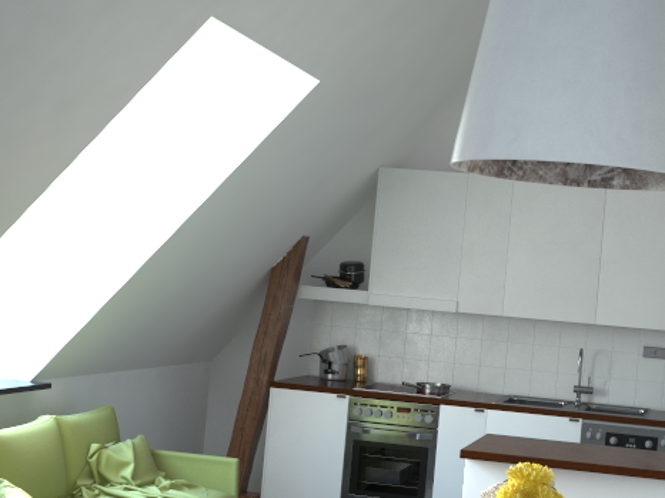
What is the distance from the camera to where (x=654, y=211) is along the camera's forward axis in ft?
25.7

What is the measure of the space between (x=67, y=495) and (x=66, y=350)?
78 cm

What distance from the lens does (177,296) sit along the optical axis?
7.40m

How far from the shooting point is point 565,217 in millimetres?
7985

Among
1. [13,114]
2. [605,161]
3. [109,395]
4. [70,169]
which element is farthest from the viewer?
[109,395]

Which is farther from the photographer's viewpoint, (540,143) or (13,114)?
(13,114)

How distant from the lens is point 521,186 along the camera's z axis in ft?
26.5

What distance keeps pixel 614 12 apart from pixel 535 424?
4897 millimetres

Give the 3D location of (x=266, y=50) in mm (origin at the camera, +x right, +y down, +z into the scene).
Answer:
(-286, -872, 5649)

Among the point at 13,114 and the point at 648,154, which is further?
the point at 13,114

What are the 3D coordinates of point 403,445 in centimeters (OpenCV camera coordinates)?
(44, 123, 793)

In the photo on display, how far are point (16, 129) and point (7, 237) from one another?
2286 mm

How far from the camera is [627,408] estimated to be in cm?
821

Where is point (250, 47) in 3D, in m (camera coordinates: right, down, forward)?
(-0.35, -0.88, 5.62)

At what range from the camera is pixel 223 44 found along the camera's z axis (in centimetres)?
562

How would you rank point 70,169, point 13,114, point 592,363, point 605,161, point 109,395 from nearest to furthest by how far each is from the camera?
point 605,161 → point 13,114 → point 70,169 → point 109,395 → point 592,363

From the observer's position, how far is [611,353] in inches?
327

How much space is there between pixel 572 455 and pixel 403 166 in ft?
11.9

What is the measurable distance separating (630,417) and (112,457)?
3.07 meters

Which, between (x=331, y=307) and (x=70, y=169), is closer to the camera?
(x=70, y=169)

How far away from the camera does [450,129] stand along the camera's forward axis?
870cm

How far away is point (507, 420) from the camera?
7749 millimetres

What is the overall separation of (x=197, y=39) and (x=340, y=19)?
2.45ft
